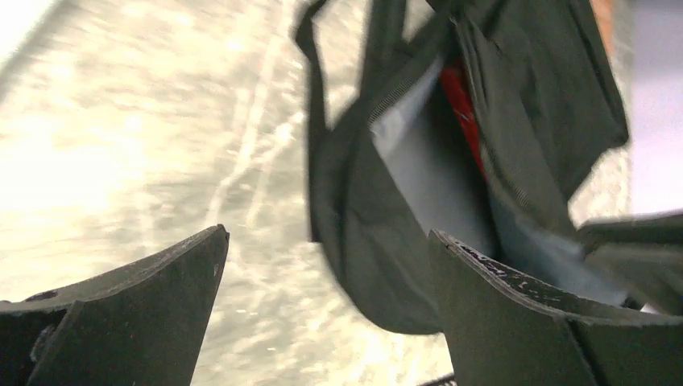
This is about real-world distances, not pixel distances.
(1) Straight-line distance, the spot at pixel x=172, y=351 to the spot at pixel x=667, y=124? Answer in a sentence.
Solution: The vector from the spot at pixel x=172, y=351 to the spot at pixel x=667, y=124 has a length of 85.9 centimeters.
(2) Compute the depth of the spot at pixel x=660, y=243 in camera coordinates. Answer in a sentence.
Solution: Relative to the camera, the spot at pixel x=660, y=243 sits at a depth of 22.3 centimeters.
(3) Report the point-to-point distance between the spot at pixel x=362, y=255 and the spot at pixel x=660, y=243. Answer in a sentence.
Solution: From the spot at pixel x=362, y=255 to the spot at pixel x=660, y=243 it is 20.1 centimeters.
(4) How far from the spot at pixel x=211, y=74 is the spot at pixel x=619, y=30? Answer in a sentence.
Solution: Measured in 3D, the distance from the spot at pixel x=619, y=30 to the spot at pixel x=211, y=74 is 73.6 centimeters.
(5) Distance of the spot at pixel x=619, y=30 from the lens? Answer in a sentence.
Solution: Relative to the camera, the spot at pixel x=619, y=30 sits at a depth of 62.4 centimeters.
